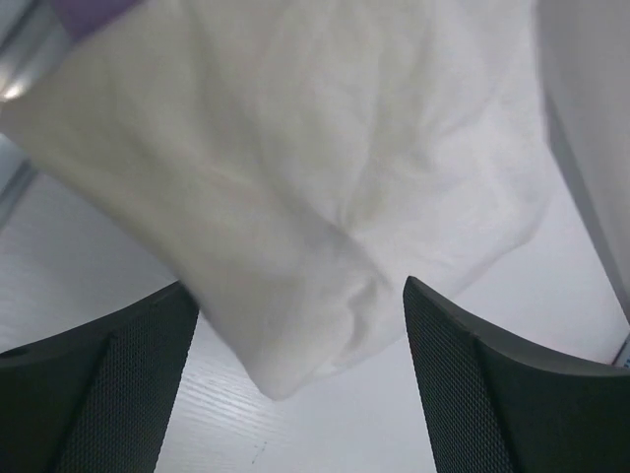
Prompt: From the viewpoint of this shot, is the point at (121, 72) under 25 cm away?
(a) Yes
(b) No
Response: (a)

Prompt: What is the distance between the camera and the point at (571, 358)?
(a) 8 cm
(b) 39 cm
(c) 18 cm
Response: (a)

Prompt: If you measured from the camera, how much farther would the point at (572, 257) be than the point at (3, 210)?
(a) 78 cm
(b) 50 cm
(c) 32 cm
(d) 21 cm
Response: (c)

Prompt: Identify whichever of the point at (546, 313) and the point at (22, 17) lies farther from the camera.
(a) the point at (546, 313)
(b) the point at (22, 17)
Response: (a)

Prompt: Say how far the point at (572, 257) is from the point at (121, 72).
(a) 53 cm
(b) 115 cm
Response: (a)

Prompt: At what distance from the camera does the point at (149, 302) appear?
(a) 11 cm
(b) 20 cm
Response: (a)

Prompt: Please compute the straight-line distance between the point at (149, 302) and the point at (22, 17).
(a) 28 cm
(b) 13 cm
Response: (b)

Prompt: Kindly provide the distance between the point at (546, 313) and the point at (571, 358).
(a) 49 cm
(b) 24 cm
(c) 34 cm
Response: (a)

